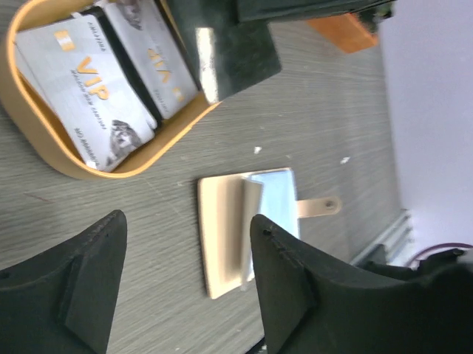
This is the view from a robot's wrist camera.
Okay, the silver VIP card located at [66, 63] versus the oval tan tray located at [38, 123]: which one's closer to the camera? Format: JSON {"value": "oval tan tray"}
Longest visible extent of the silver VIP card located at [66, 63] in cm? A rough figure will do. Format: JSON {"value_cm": 9}
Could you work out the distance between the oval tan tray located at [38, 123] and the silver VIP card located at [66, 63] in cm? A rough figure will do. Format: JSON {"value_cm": 5}
